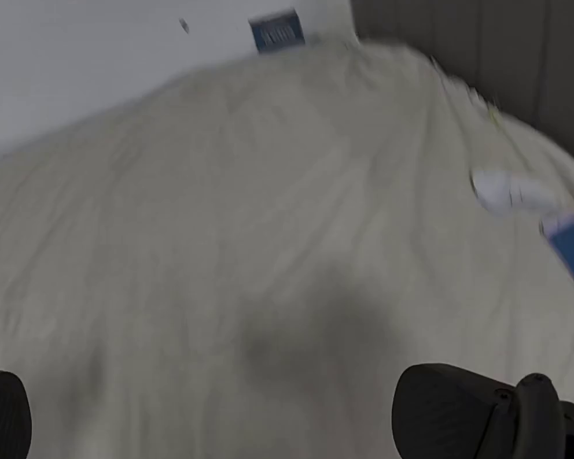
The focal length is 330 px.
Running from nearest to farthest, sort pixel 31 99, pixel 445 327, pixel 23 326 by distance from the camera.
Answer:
pixel 445 327 → pixel 23 326 → pixel 31 99

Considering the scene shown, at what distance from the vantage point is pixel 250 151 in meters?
0.56

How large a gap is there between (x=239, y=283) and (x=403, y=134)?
341 millimetres

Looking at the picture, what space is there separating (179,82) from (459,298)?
0.92 metres

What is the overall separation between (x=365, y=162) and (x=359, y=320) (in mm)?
242

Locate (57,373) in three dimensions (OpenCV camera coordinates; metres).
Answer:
(-0.284, 0.195, 0.327)

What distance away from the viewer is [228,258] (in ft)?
1.37

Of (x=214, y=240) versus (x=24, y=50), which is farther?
(x=24, y=50)

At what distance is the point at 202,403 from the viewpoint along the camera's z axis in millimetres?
299

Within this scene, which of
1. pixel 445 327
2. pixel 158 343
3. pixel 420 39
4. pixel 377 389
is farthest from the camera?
pixel 420 39

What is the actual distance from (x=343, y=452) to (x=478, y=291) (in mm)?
212

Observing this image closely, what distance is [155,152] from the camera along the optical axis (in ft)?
2.04

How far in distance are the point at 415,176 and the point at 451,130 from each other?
0.417 feet

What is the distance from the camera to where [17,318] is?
0.38 meters

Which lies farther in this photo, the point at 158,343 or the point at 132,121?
the point at 132,121

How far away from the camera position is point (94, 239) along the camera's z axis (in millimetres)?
478

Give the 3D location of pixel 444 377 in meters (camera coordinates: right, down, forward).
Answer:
(0.042, 0.038, 0.076)

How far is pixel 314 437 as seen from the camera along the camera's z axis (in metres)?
0.27

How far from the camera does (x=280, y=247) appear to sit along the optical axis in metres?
0.41

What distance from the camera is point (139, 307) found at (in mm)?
385

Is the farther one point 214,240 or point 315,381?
point 214,240

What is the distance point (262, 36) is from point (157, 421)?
3.803 ft

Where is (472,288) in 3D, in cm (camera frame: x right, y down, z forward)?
(20.5, 6.5, 32.8)
